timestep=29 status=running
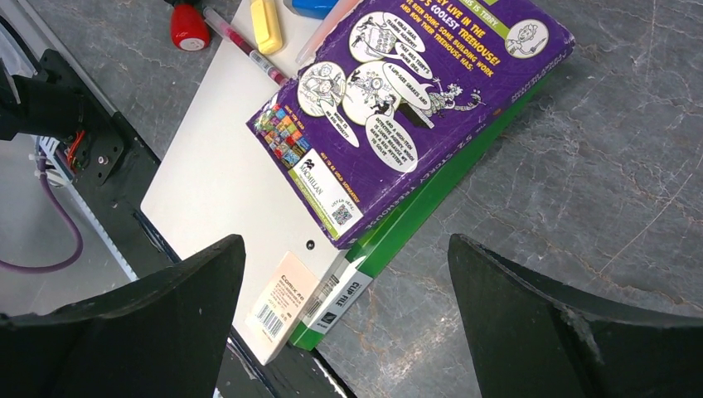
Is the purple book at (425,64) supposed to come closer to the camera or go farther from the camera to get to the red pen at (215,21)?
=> farther
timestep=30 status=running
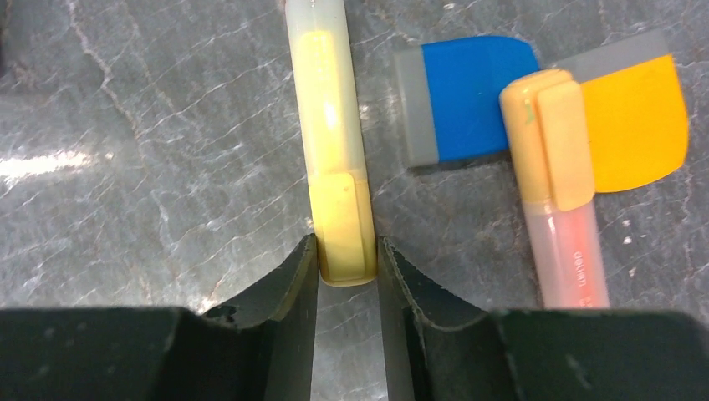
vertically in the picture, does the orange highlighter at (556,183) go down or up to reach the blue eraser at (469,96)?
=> up
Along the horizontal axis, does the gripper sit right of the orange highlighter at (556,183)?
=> no
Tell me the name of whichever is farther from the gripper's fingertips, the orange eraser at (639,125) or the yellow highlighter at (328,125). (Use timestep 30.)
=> orange eraser
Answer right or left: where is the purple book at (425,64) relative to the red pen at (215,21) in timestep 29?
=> right
